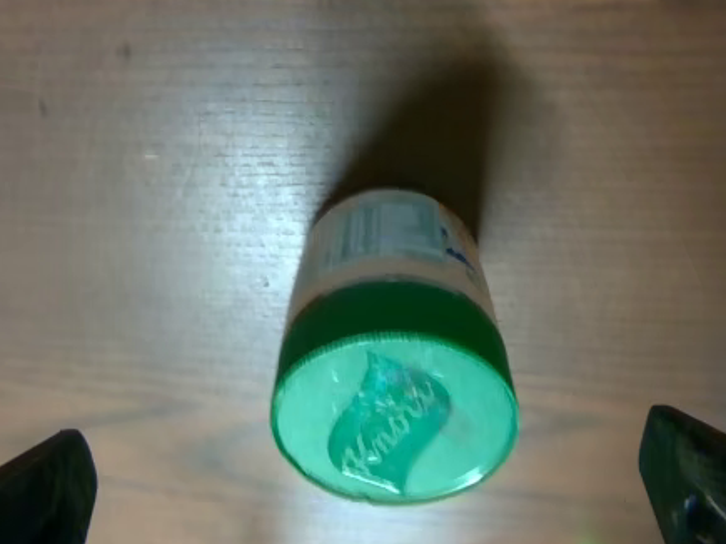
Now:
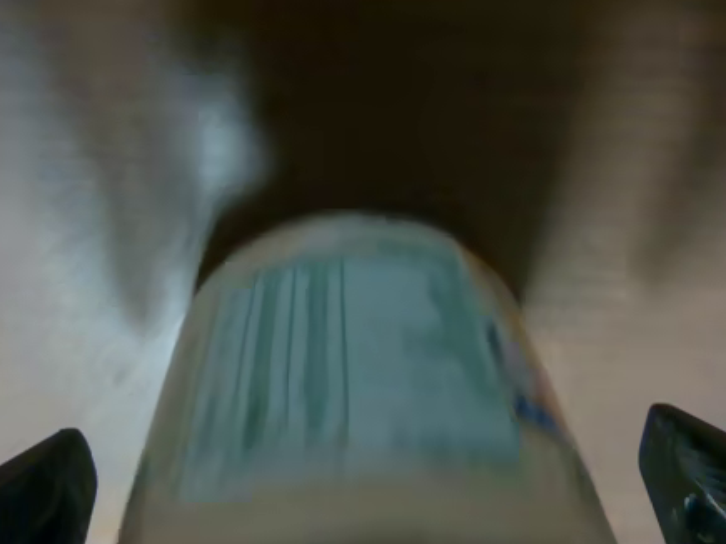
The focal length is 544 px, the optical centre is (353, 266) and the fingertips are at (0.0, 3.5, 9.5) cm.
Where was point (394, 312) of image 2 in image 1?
[404, 225]
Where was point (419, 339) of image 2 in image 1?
[409, 228]
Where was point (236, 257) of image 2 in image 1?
[334, 209]
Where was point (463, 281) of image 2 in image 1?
[435, 213]
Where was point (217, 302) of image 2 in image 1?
[327, 224]
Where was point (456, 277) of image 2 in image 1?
[432, 212]
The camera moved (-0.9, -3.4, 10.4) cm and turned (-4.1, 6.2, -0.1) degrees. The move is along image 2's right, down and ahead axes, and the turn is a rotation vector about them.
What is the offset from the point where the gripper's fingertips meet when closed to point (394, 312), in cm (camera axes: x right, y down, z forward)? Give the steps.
In image 1: (404, 225)
Lens distortion: small
Without the rotation = (404, 225) rotated by (4.1, -6.2, 0.1) degrees = (345, 186)
Parallax in y = 186 - 312 = -126 px
Pixels from centre = 186 - 266 = -80 px
Depth = (focal length * move down - pixels from centre * move ahead) / parallax = (544 * (-3.4) - (-80) * 10.4) / (-126) = (-1849.6 - (-832)) / (-126) = -1017.6 / (-126) = 8.1 cm
Right of the camera = (x - centre x) * depth / focal length = (394 - 353) * 8.1 / 544 = 0.6 cm
Down from the camera = (y - centre y) * depth / focal length = (312 - 266) * 8.1 / 544 = 0.7 cm
From the fingertips = (right, down, depth) - fingertips = (0.6, 0.7, 8.1) - (0.0, 3.5, 9.5) = (0.6, -2.8, -1.4) cm
If I closed now, would that point be between the fingertips? no
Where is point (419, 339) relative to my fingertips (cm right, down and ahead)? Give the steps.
In image 1: (409, 228)
Lens distortion: small
Without the rotation = (409, 228) rotated by (4.1, -6.2, 0.1) degrees = (350, 189)
Parallax in y = 189 - 339 = -150 px
Pixels from centre = 189 - 266 = -77 px
Depth = (focal length * move down - pixels from centre * move ahead) / parallax = (544 * (-3.4) - (-77) * 10.4) / (-150) = (-1849.6 - (-800.8)) / (-150) = -1048.8 / (-150) = 7.0 cm
Right of the camera = (x - centre x) * depth / focal length = (419 - 353) * 7.0 / 544 = 0.8 cm
Down from the camera = (y - centre y) * depth / focal length = (339 - 266) * 7.0 / 544 = 0.9 cm
From the fingertips = (right, down, depth) - fingertips = (0.8, 0.9, 7.0) - (0.0, 3.5, 9.5) = (0.8, -2.6, -2.5) cm
If I closed now, would that point be between the fingertips? no
